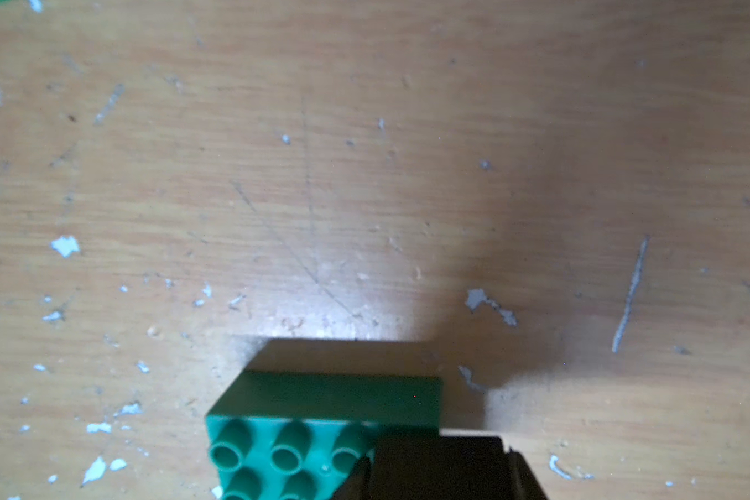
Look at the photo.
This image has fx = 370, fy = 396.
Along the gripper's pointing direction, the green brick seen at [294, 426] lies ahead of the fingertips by 0.6 centimeters.
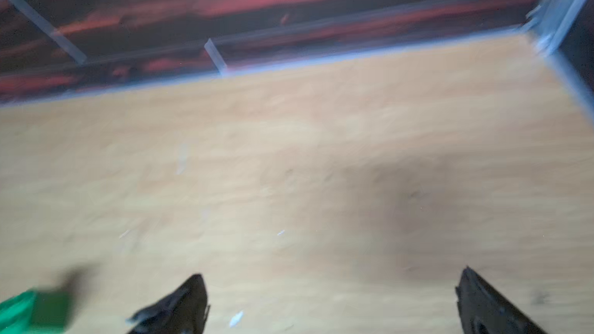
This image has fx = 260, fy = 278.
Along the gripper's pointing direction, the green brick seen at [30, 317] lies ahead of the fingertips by 6.8 centimeters.
